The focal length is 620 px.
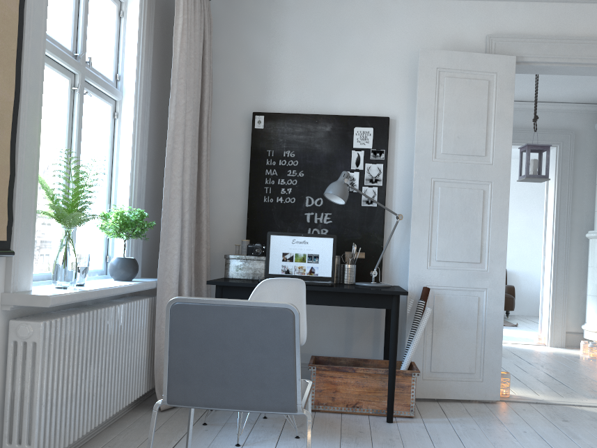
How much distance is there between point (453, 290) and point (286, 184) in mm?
1340

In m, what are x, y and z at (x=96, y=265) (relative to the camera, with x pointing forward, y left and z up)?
(3.40, 1.11, -0.23)

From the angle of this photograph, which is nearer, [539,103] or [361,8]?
[361,8]

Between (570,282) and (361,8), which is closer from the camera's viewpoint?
(361,8)

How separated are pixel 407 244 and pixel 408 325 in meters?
0.57

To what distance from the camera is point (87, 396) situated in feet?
8.83

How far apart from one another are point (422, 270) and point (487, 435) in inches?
45.2

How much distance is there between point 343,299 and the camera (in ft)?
11.7

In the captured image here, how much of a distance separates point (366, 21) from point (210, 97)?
1.21 meters

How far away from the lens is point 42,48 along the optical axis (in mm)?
2448

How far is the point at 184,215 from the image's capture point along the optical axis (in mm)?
3662

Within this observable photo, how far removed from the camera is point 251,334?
1.93m

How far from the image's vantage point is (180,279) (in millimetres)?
3658

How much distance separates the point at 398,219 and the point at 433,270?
0.41 metres

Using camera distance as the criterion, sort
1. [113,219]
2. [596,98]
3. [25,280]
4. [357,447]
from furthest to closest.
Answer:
[596,98]
[113,219]
[357,447]
[25,280]

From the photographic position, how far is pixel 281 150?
169 inches

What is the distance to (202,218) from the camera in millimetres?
4053

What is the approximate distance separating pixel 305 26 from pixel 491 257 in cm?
206

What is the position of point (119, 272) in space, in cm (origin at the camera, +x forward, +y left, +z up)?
(323, 93, -25)

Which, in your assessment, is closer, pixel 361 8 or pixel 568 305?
pixel 361 8

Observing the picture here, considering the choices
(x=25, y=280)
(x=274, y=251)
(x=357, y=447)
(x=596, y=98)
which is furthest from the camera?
(x=596, y=98)

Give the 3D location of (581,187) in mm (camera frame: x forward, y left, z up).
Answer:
(7128, -3281, 428)

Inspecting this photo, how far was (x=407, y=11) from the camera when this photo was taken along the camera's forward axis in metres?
4.34
